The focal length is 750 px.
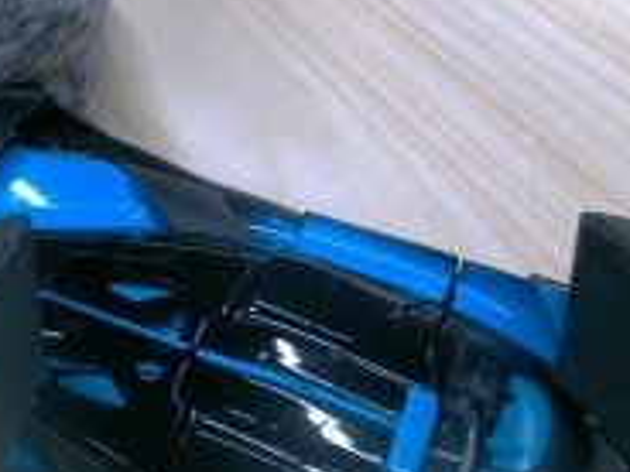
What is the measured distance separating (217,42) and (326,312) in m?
0.09

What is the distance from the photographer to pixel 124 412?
0.301 ft

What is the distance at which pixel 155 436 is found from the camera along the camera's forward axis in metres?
0.09

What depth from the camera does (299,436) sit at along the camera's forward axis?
0.09 meters

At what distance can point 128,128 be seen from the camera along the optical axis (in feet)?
0.51

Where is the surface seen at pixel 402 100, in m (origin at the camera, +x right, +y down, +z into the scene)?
(0.018, -0.029, 0.159)

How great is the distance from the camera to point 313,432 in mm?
89

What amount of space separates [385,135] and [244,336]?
7.2 cm

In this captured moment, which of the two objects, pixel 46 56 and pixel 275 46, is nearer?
pixel 46 56

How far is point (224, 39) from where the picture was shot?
16.9cm

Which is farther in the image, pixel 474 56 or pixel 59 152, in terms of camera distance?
pixel 474 56

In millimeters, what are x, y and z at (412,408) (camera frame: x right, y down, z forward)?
(11, 21, 91)

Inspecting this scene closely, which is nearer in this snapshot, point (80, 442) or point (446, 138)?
point (80, 442)

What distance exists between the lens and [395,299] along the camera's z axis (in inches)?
3.97

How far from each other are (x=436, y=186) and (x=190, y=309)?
67 mm

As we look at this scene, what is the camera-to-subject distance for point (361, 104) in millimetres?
159

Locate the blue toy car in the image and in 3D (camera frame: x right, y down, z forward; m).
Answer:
(265, 388), at (-0.006, 0.019, 0.091)
